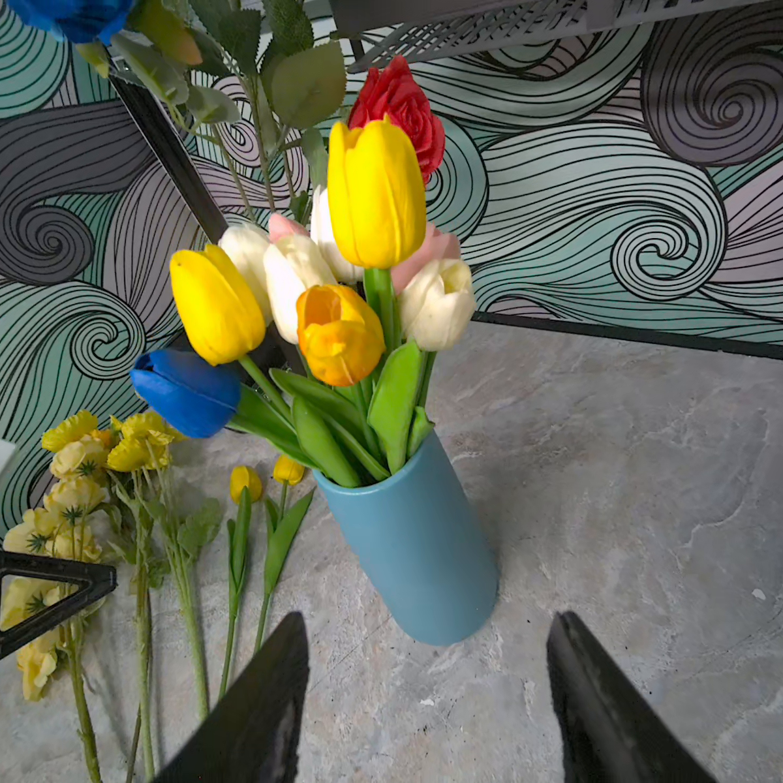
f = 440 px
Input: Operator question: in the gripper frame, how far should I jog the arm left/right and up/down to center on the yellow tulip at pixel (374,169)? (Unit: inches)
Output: Left: 0.6 inches and up: 3.3 inches
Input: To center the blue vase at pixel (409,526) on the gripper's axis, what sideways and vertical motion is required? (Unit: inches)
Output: Left: 0.4 inches and down: 3.9 inches
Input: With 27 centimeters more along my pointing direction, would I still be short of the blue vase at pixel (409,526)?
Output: No
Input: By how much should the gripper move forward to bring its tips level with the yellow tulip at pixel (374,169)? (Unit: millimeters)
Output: 87 millimeters
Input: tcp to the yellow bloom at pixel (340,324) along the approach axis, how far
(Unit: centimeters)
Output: 8.3 centimeters
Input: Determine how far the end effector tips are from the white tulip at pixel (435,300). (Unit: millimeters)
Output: 114 millimeters
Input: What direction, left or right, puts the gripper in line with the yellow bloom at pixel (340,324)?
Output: Left
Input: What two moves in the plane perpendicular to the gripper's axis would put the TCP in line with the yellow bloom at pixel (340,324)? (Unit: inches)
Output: Left: 1.2 inches and up: 1.5 inches
